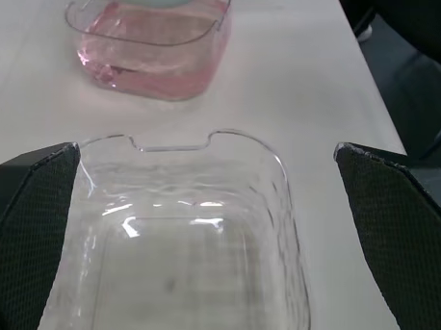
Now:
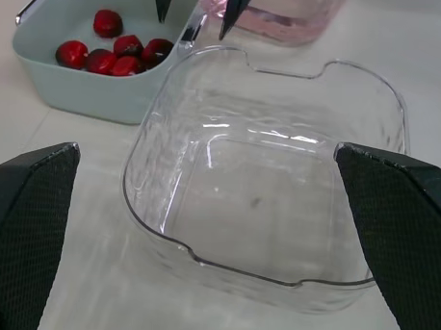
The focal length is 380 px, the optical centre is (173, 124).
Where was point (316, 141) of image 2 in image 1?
[222, 204]
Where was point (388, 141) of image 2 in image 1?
[282, 201]
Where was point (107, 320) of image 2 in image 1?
out of view
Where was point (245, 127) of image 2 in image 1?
[149, 201]
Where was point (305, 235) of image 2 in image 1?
[225, 308]
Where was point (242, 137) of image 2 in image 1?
[148, 212]
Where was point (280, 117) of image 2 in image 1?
[183, 181]
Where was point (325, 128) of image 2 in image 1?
[228, 183]
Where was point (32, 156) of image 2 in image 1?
on the gripper
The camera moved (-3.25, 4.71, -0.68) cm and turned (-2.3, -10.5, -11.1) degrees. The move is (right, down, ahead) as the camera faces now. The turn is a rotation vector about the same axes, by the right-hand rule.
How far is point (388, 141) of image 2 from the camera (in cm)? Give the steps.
In image 1: (282, 201)
Lens distortion: small
Corrected for the turn = (282, 201) rotated by (2.3, 10.5, 11.1) degrees = (344, 218)
Shift in y = 218 − 141 = 77 px
Pixels from centre = 218 − 124 = 94 px
Depth = (focal length × move down − pixels from centre × move ahead) / shift = (380 × 4.71 − 94 × (-0.68)) / 77 = (1789.8 − (-63.92)) / 77 = 1853.72 / 77 = 24.1 cm
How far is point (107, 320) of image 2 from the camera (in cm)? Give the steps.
In image 1: out of view, so can't triangulate
Estimated depth ≈ 22.8 cm
